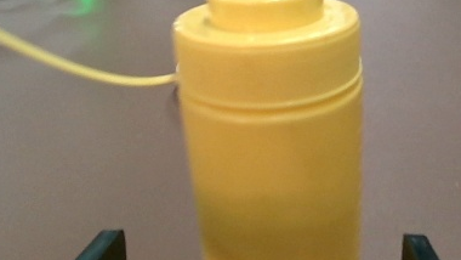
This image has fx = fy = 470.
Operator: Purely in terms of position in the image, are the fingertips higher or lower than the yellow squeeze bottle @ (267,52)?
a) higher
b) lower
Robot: b)
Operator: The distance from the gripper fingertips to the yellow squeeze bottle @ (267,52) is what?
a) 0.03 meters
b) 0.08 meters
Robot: b)
